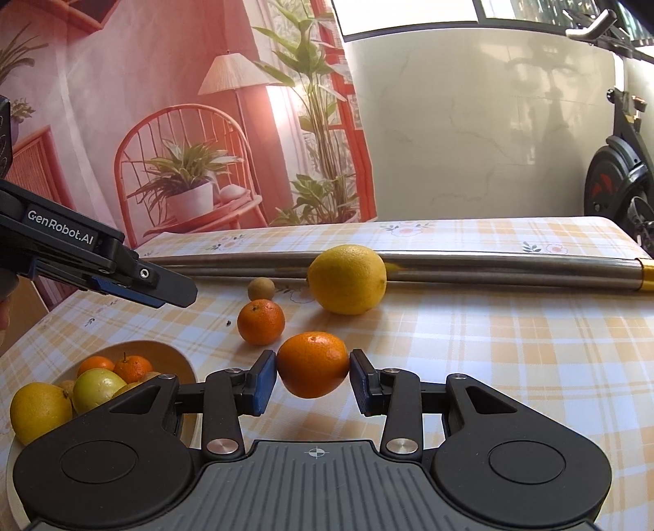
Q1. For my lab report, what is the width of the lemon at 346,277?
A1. 6.3 cm.

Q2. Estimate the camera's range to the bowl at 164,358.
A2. 21.3 cm.

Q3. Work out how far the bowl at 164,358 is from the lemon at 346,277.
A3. 15.3 cm.

